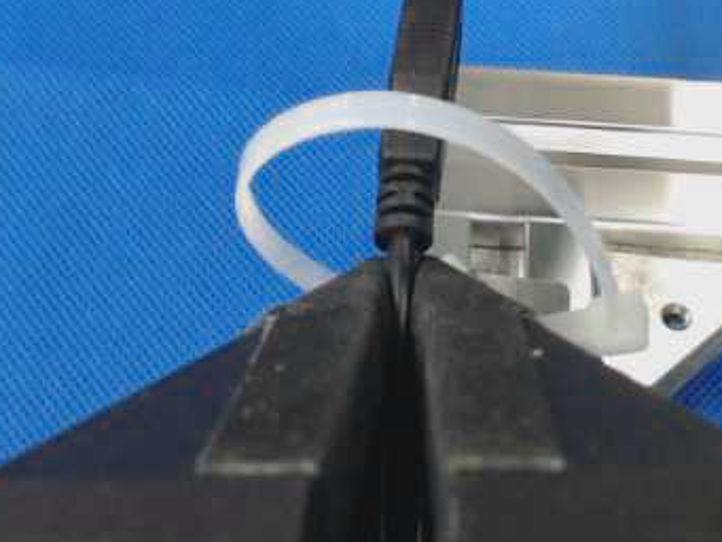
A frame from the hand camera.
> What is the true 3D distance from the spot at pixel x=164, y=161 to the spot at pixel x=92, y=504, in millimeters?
164 millimeters.
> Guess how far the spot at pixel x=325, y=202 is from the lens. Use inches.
9.4 inches.
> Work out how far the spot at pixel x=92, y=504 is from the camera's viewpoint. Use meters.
0.083 meters.
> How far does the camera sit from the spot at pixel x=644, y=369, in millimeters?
195 millimeters.
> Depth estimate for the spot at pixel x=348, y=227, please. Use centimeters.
23.5 centimeters.
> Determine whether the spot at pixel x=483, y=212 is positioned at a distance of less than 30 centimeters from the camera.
Yes.
